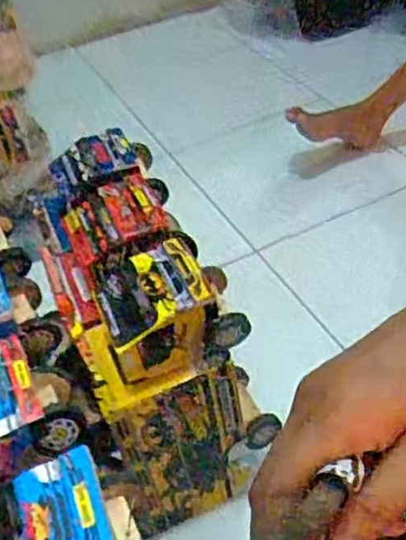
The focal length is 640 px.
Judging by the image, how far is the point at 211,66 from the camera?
5.394ft

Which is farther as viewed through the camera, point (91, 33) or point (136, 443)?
point (91, 33)

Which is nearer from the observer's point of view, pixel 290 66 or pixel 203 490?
pixel 203 490

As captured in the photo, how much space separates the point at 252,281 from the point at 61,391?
0.565 meters

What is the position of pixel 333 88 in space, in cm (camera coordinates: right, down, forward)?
(30.8, -42.6, 153.0)

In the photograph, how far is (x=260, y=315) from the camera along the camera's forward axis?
1150 mm

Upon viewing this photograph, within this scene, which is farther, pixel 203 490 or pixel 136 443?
pixel 203 490

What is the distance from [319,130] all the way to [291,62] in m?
0.306

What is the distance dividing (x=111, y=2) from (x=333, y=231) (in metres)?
0.792

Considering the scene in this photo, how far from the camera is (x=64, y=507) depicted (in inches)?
17.99

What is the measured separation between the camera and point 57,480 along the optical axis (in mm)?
476

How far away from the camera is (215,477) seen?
2.481 ft

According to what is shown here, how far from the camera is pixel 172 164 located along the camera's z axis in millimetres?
1357

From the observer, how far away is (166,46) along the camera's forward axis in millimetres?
1648

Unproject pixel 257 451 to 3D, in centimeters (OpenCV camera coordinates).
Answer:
(6.6, 22.1, 77.0)

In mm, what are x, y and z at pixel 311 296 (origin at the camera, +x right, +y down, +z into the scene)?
(195, 48, 1147)

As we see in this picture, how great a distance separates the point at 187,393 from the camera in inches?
25.36

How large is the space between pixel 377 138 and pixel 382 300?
34.6 cm

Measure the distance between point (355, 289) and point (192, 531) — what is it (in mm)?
556

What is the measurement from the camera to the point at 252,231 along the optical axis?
4.567 ft

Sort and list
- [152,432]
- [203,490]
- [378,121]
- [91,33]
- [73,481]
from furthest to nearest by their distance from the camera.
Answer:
[91,33] > [378,121] > [203,490] > [152,432] > [73,481]

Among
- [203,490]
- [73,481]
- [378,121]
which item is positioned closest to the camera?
[73,481]

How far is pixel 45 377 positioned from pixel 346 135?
875 mm
